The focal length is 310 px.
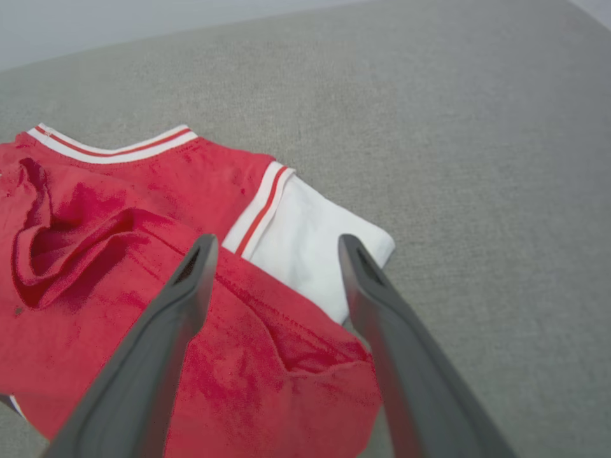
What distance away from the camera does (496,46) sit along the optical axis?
0.283 meters

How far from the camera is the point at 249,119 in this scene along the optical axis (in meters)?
0.245

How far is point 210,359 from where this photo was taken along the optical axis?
0.141 meters

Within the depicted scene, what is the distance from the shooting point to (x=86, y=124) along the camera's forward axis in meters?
0.261

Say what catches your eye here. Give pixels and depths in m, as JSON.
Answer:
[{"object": "garment", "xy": [121, 254], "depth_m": 0.166}]

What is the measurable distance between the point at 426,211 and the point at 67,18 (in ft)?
2.131

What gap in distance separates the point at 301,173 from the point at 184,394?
0.484ft

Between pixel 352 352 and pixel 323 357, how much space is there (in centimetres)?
1.3

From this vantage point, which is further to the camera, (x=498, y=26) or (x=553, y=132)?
(x=498, y=26)

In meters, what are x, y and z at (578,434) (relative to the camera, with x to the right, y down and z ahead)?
(0.118, 0.089, 0.139)

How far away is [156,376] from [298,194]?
0.141 metres

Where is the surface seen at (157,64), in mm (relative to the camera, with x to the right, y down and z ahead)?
(-157, -176, 310)

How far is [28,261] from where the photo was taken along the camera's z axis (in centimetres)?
14.7

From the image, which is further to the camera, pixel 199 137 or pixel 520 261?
pixel 199 137

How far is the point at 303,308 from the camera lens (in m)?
0.151

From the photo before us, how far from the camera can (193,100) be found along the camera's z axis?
264 mm

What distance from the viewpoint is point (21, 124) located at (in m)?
0.272

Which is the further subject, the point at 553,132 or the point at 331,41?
the point at 331,41
